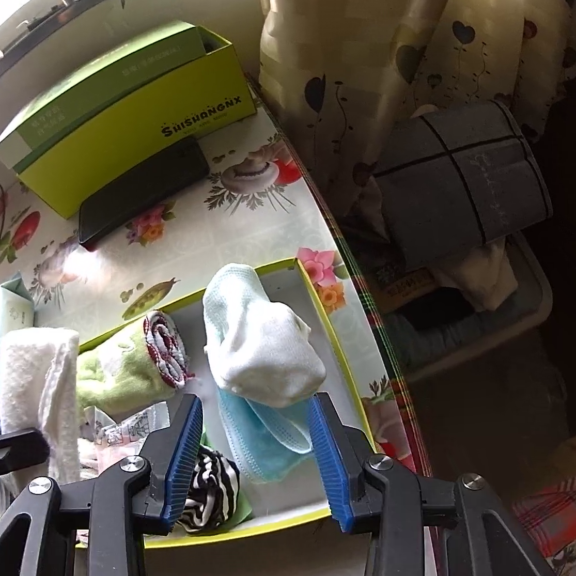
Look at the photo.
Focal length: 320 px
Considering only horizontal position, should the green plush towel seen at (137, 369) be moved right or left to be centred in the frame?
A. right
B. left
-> A
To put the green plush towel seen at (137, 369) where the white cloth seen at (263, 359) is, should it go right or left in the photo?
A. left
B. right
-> B
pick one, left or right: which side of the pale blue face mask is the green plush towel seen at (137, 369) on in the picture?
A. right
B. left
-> B
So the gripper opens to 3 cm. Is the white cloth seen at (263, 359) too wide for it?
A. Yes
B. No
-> A
